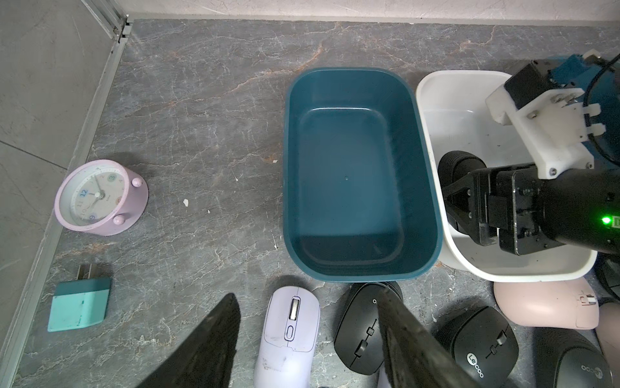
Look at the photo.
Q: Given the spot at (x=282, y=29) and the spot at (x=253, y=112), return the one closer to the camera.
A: the spot at (x=253, y=112)
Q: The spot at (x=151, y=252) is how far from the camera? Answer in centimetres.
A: 27.2 cm
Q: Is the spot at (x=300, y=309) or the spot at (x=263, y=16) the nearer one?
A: the spot at (x=300, y=309)
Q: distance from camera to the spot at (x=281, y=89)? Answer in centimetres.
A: 35.5 cm
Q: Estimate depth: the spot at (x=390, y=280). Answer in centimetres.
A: 20.6 cm
